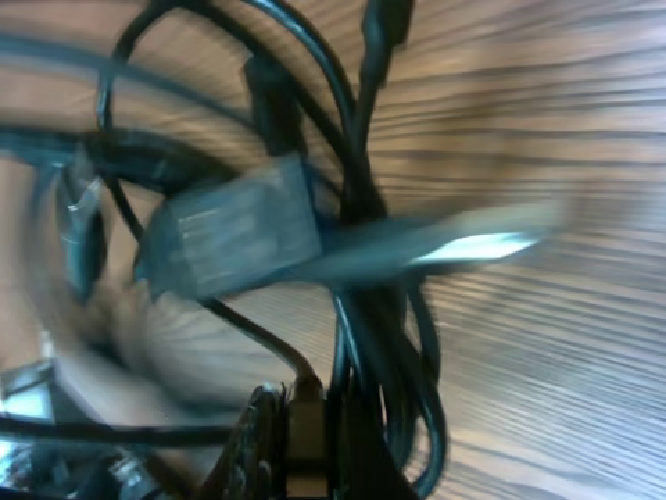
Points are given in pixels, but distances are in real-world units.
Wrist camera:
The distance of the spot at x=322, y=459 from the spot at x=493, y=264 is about 0.131 m.
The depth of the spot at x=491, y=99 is 0.167 m.
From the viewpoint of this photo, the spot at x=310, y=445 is 0.071 m away.
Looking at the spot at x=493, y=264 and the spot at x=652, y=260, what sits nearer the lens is the spot at x=652, y=260.
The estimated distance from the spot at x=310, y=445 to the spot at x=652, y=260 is 0.130 m.
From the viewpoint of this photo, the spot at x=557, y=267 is 0.164 m away.
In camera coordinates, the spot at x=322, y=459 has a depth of 0.070 m.
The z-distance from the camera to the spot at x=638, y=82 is 0.136 m.
